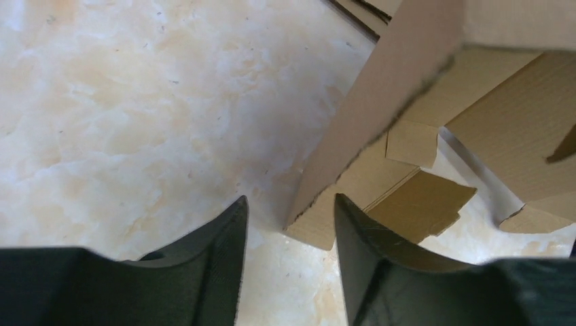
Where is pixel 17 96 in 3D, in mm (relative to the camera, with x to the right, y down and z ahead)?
(-163, -39, 171)

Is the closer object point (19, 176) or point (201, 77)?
point (19, 176)

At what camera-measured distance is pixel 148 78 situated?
19.9 cm

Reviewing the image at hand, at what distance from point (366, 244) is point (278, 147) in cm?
14.1

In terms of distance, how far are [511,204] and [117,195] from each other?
335mm

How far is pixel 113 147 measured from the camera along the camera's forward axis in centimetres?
18.1

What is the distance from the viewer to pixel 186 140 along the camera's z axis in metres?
0.20

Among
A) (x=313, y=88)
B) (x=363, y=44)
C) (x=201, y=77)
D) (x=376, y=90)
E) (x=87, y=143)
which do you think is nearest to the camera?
(x=376, y=90)

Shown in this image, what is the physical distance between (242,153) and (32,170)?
12.0 centimetres

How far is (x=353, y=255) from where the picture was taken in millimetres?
100

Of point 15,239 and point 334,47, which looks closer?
point 15,239

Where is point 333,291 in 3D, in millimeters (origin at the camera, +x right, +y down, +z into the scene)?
(28, 89, 203)

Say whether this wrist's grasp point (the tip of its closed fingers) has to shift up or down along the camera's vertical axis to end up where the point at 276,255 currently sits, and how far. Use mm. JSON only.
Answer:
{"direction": "down", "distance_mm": 42}

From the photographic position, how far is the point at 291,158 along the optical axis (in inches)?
8.62

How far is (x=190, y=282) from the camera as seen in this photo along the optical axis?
0.06m

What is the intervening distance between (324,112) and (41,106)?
0.19 meters

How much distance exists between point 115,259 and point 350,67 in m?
0.23

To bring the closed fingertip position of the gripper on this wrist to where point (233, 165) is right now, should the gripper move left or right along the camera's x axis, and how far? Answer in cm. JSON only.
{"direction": "left", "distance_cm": 4.1}

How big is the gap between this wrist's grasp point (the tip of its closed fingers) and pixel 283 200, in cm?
6.0

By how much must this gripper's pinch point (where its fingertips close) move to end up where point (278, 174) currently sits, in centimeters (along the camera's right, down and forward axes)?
(-1.1, -1.1, 6.3)

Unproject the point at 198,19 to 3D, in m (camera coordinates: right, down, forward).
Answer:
(-0.072, -0.110, 0.224)

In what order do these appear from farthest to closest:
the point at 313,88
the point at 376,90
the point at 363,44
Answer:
1. the point at 363,44
2. the point at 313,88
3. the point at 376,90

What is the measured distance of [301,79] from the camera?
0.789 feet

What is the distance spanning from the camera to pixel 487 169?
0.928ft

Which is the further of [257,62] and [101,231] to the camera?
[257,62]

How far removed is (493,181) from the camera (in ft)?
0.93

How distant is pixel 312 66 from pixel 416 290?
22.3cm
